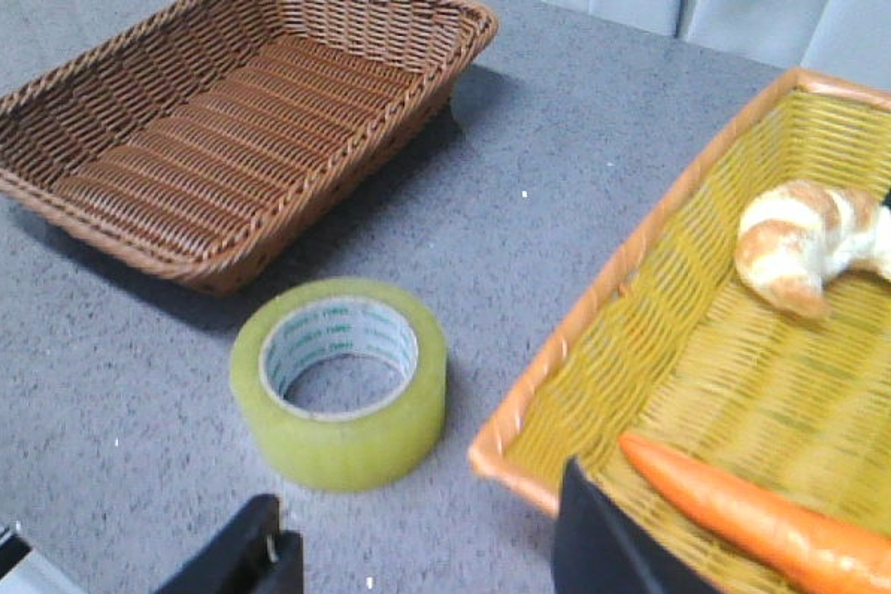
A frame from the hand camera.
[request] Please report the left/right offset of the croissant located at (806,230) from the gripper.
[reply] 216mm to the right
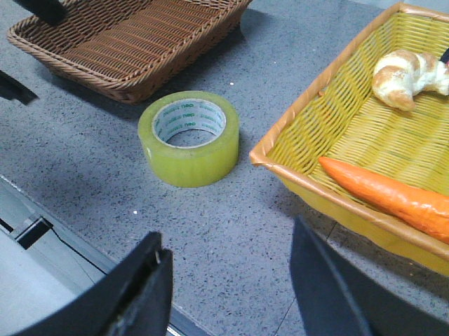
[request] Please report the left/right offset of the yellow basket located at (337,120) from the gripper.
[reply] 131mm to the right
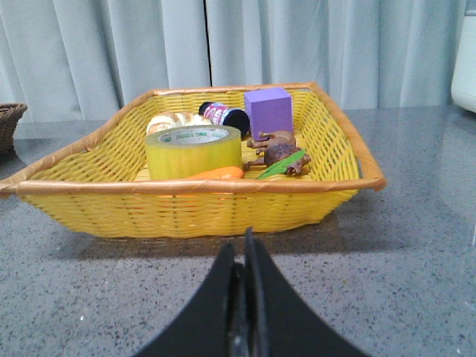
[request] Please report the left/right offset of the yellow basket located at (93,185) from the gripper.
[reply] 112mm to the left
